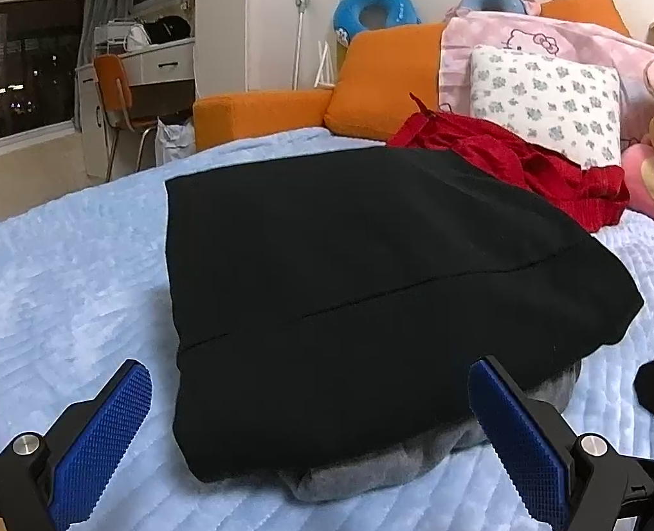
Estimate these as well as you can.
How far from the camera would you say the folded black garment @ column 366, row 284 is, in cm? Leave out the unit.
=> 19.3
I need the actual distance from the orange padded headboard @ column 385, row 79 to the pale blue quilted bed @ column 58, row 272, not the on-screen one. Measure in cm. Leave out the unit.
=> 99.1
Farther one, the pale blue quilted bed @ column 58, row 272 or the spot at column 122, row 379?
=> pale blue quilted bed @ column 58, row 272
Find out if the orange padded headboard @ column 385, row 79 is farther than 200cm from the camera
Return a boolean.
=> false
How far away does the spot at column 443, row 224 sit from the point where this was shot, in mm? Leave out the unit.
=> 228
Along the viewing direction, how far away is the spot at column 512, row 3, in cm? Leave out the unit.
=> 97.6
